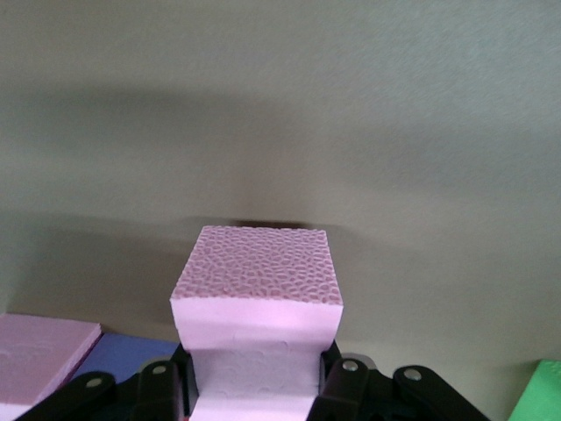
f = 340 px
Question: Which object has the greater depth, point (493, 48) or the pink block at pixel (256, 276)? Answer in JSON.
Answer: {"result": "point (493, 48)"}

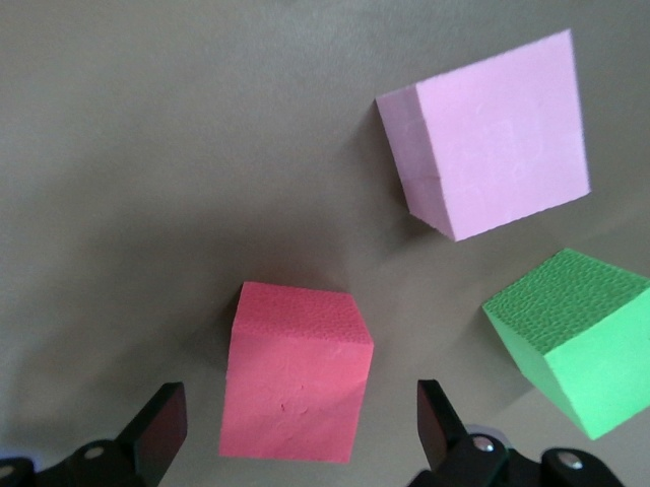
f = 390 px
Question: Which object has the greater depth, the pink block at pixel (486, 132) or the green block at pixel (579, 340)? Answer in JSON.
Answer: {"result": "green block"}

